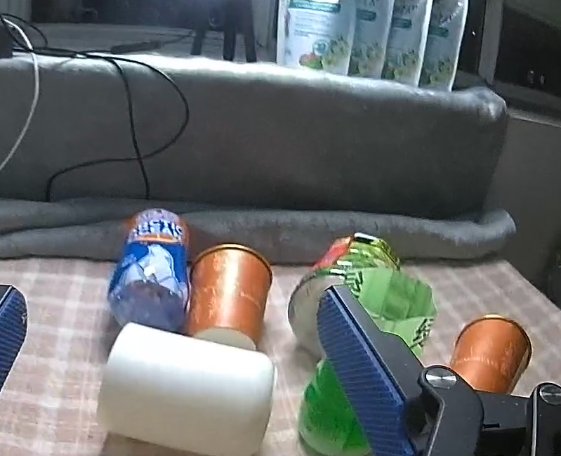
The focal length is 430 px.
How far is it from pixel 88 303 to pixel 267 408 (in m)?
0.21

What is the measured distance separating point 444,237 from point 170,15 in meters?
0.95

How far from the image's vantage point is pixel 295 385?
0.32 metres

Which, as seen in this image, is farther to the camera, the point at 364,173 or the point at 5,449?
the point at 364,173

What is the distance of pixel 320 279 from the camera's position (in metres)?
0.33

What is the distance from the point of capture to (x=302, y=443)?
273mm

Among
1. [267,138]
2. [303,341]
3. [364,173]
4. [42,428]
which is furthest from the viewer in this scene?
[364,173]

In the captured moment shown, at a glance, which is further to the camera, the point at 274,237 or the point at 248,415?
the point at 274,237

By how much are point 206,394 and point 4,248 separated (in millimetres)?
283

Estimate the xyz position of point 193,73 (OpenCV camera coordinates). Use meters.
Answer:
(-0.084, -0.155, 0.410)

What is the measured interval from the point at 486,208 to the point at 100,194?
1.779 ft

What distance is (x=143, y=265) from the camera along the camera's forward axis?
0.32m

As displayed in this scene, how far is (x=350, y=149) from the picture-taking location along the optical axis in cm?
49.6

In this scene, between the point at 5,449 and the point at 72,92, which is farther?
the point at 72,92

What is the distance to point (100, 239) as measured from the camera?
0.41 meters

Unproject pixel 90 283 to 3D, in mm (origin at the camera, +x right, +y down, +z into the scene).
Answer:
(-176, 56, 378)

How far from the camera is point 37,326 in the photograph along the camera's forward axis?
30.9 centimetres

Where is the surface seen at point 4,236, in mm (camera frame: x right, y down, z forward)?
(-273, 15, 371)

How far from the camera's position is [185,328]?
316 mm

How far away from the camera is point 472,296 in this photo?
1.559ft

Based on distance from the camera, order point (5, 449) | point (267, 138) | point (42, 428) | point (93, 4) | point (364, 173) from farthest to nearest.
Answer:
point (93, 4), point (364, 173), point (267, 138), point (42, 428), point (5, 449)

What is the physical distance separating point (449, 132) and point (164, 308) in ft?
1.37

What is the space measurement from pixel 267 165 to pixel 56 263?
9.76 inches
